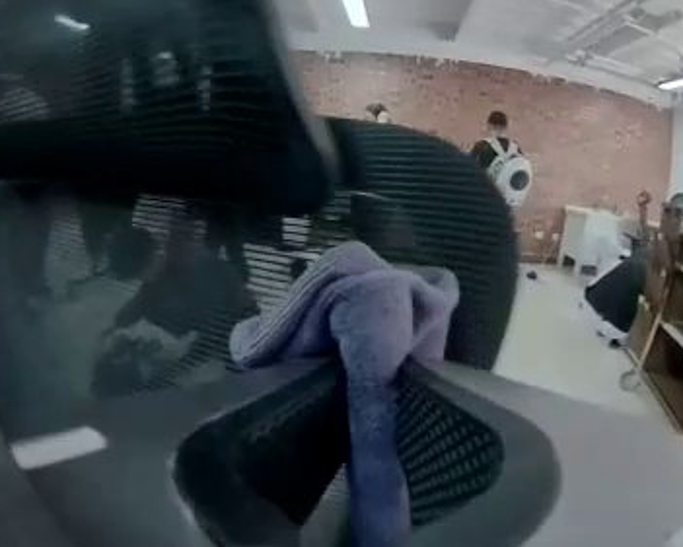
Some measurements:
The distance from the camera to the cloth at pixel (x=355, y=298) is 0.096 metres.
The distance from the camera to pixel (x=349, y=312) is 0.097 metres.
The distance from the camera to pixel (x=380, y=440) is 0.103 metres.
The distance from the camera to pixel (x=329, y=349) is 0.105 metres.
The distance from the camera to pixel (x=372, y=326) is 0.095 metres.
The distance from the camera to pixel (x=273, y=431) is 0.078 metres.
